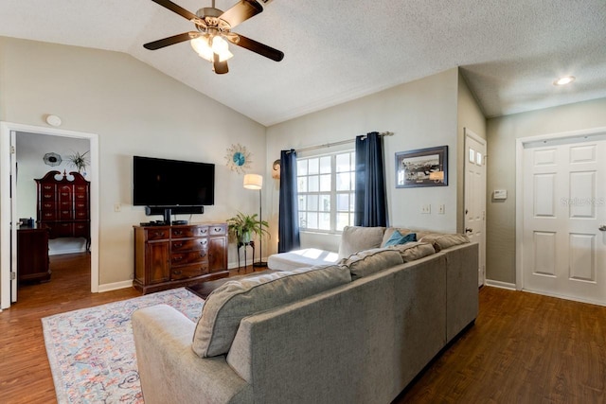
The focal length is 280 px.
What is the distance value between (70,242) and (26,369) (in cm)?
565

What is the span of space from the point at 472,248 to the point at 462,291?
42cm

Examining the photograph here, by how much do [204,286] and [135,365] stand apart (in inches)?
32.2

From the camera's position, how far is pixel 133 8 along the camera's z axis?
2920 millimetres

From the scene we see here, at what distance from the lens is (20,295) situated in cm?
348

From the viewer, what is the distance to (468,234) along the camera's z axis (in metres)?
3.29

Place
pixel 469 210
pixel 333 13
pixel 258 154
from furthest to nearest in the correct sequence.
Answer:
pixel 258 154 > pixel 469 210 > pixel 333 13

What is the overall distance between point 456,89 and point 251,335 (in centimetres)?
319

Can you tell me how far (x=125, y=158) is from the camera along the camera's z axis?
386 centimetres

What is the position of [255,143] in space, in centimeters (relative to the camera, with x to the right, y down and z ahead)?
(-89, -110, 523)

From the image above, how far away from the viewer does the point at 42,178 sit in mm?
6012

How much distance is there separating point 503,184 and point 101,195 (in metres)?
5.36

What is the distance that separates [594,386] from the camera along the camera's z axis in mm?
1815

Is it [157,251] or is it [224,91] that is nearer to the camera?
[157,251]

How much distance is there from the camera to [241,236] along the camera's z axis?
15.1 ft

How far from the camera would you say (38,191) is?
595 centimetres

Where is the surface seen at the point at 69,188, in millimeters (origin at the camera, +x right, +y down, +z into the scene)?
(-5251, -298, 6301)

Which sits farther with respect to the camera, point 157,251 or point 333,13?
point 157,251

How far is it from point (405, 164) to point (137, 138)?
12.0 ft

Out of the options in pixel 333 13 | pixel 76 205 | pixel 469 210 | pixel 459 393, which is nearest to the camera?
pixel 459 393

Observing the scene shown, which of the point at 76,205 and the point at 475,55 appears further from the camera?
the point at 76,205

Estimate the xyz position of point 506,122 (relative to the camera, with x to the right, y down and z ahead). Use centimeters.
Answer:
(275, -108, 380)

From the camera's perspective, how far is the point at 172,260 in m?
3.76
